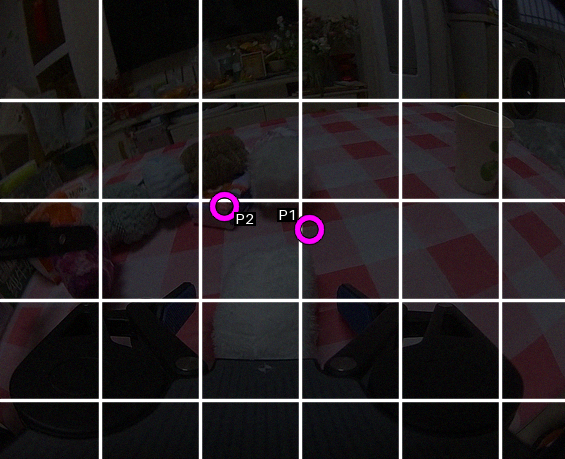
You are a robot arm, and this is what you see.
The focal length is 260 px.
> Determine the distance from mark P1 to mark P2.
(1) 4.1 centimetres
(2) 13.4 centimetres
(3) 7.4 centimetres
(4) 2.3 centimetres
(3) 7.4 centimetres
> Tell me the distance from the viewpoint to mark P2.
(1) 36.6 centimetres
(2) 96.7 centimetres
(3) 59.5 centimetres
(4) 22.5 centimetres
(4) 22.5 centimetres
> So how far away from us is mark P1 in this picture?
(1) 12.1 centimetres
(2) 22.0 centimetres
(2) 22.0 centimetres
